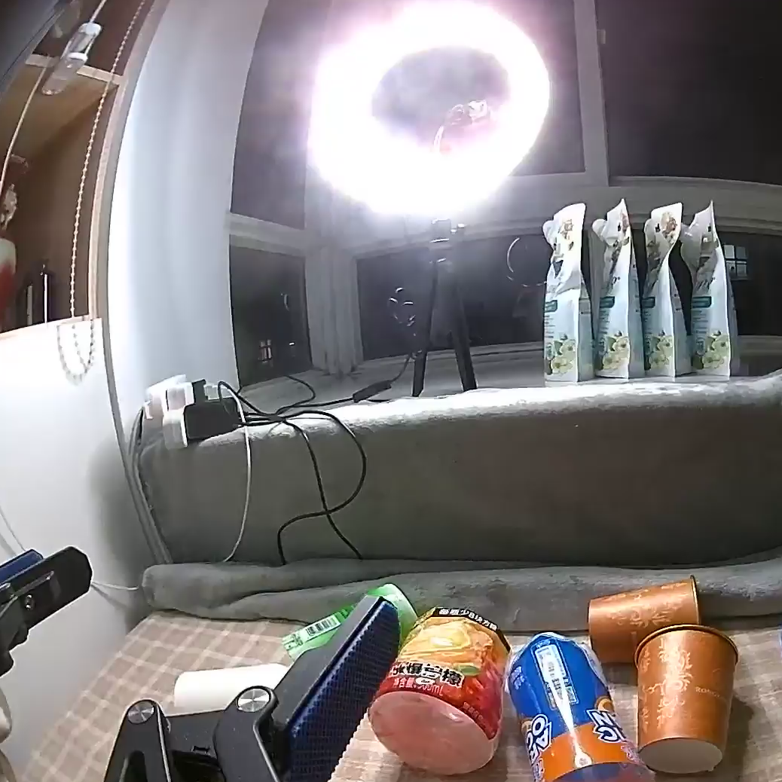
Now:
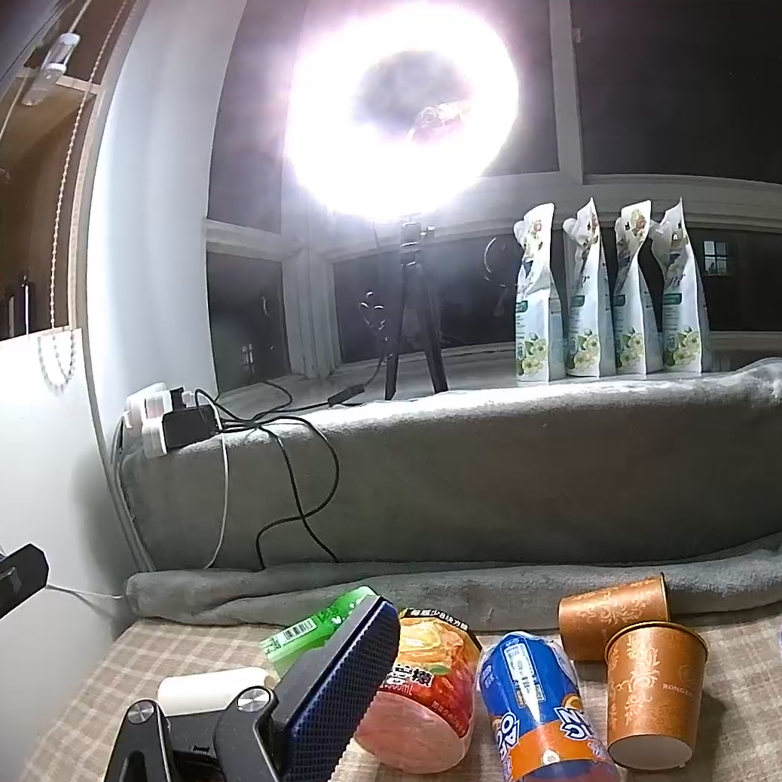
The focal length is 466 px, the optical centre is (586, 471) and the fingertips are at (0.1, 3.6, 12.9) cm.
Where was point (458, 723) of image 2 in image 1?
[488, 724]
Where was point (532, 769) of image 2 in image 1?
[564, 772]
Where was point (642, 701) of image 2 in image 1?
[674, 704]
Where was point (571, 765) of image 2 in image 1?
[601, 768]
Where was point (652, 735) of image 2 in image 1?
[684, 738]
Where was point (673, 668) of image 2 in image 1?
[705, 671]
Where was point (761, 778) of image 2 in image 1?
out of view
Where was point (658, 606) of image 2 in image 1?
[689, 609]
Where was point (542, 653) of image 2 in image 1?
[573, 655]
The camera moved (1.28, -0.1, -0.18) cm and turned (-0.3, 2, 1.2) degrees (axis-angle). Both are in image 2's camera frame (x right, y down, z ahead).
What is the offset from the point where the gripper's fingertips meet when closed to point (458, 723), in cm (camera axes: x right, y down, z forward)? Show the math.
Same point in image 1: (488, 724)
Lens distortion: too large to triangulate
Depth: about 23.6 cm
Right of the camera: about -7.5 cm
Down from the camera: about 14.8 cm
From the fingertips = (right, down, depth) - fingertips = (-7.5, 14.8, 23.6) - (0.1, 3.6, 12.9) = (-7.6, 11.2, 10.7) cm
Between the fingers? no
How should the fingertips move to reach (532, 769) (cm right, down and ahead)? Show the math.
Same point in image 1: (564, 772)
Lens distortion: too large to triangulate
Depth: about 19.7 cm
Right of the camera: about -2.7 cm
Down from the camera: about 14.9 cm
From the fingertips = (right, down, depth) - fingertips = (-2.7, 14.9, 19.7) - (0.1, 3.6, 12.9) = (-2.8, 11.3, 6.8) cm
Between the fingers? no
